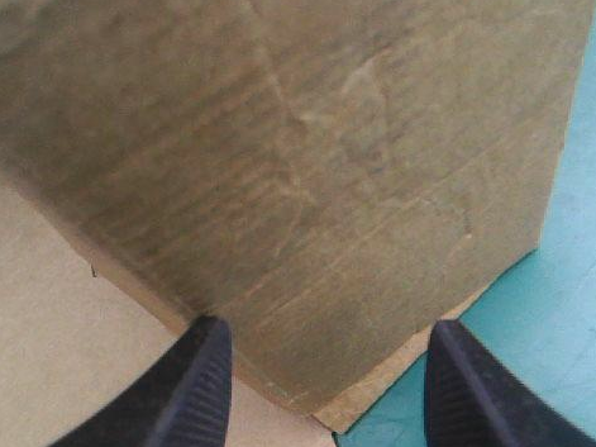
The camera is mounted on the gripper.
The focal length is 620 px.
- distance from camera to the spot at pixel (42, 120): 7.5 centimeters.
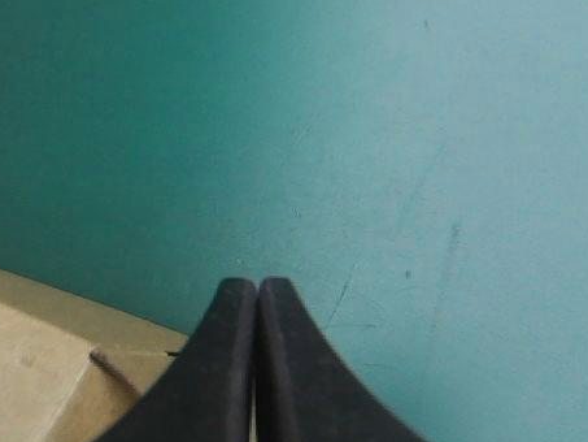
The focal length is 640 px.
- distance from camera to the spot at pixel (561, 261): 37.6 centimeters.
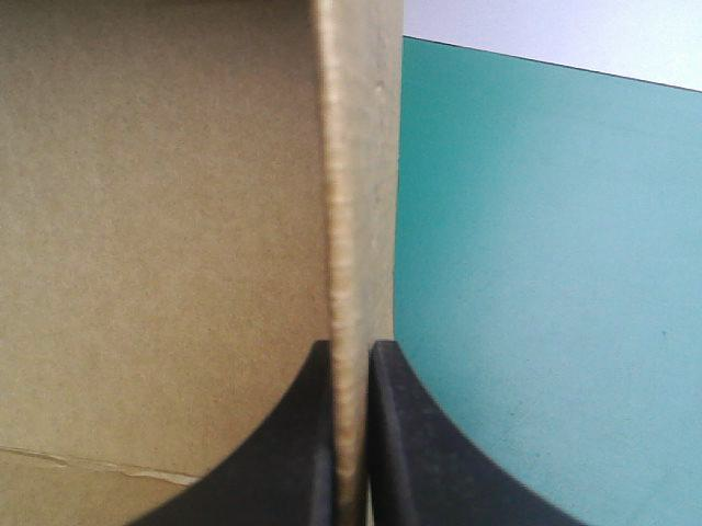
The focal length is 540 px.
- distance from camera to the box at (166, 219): 17.8 centimeters.
